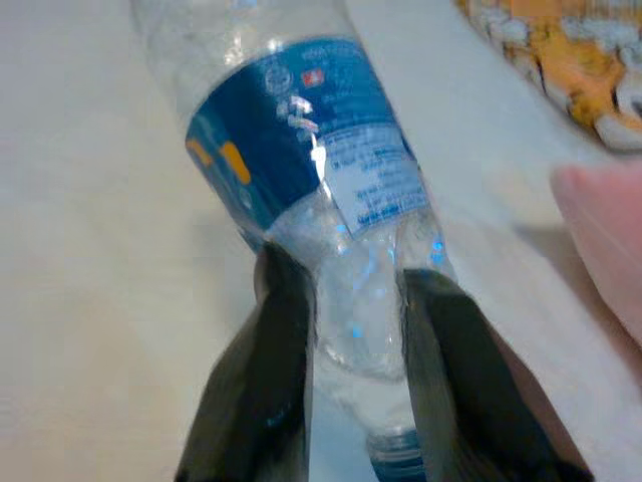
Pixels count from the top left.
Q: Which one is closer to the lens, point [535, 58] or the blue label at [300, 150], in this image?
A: blue label at [300, 150]
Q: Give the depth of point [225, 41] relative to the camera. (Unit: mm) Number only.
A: 110
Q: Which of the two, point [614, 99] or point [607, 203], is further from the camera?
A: point [614, 99]
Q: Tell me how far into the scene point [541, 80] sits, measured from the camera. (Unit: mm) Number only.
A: 519
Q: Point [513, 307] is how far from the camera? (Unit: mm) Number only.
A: 268
